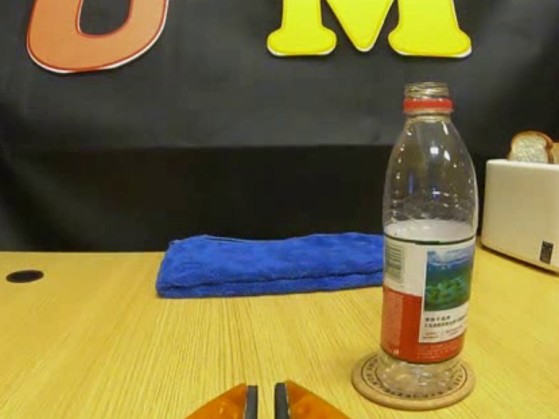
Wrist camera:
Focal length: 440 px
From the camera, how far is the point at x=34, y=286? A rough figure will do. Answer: 47 centimetres
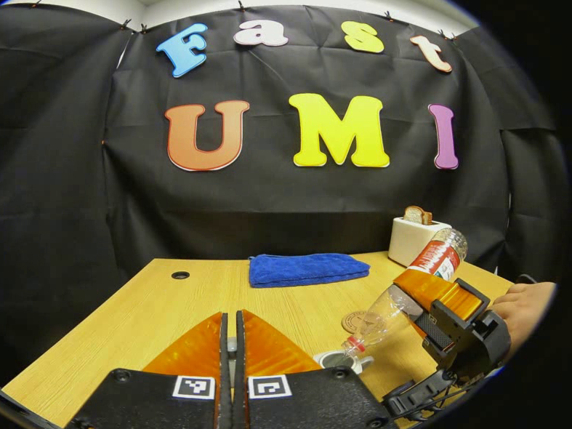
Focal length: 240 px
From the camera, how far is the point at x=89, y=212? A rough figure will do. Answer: 59 centimetres
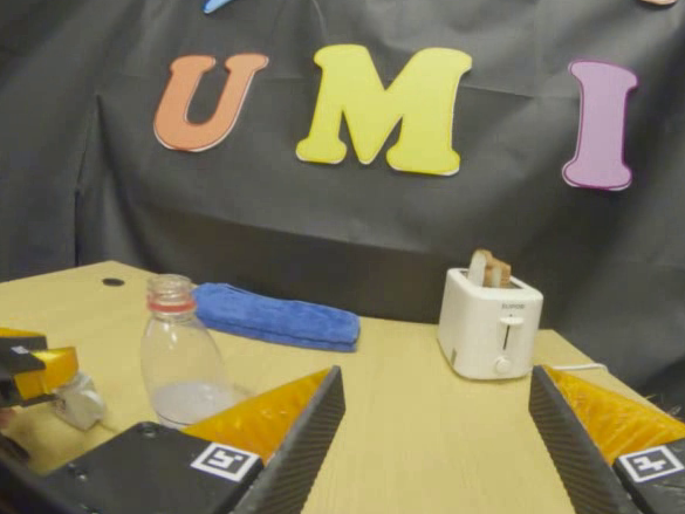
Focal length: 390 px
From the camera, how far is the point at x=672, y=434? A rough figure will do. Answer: 6 centimetres
